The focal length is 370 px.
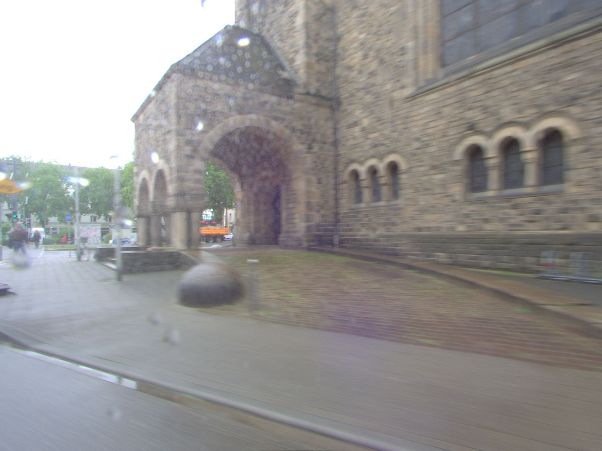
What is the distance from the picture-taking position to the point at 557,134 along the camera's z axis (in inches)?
389

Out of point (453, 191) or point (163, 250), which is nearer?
point (453, 191)

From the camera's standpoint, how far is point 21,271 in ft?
43.0

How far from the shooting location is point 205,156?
1314cm

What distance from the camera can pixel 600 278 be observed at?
28.4 feet

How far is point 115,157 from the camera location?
10.1 m

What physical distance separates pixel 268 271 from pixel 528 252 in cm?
702

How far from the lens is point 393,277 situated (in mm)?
9437

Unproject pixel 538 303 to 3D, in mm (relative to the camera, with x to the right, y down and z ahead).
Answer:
(3699, 1164, 5737)

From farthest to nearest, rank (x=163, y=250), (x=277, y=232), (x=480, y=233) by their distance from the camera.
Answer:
1. (x=277, y=232)
2. (x=163, y=250)
3. (x=480, y=233)

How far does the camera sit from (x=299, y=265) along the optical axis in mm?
11522

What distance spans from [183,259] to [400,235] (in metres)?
7.70

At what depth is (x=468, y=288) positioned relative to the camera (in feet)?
24.9

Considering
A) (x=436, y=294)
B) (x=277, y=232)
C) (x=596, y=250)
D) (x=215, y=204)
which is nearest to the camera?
(x=436, y=294)

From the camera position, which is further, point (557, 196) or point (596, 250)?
point (557, 196)

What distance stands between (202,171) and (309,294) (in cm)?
735

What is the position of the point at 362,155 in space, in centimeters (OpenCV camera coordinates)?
(254, -275, 1521)

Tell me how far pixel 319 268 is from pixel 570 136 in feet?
23.7

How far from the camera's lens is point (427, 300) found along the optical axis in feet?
22.8

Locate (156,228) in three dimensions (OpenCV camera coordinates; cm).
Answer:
(-604, 13, 1539)

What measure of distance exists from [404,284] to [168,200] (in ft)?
29.1

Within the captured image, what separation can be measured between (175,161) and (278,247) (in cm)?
637

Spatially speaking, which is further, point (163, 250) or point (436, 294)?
point (163, 250)
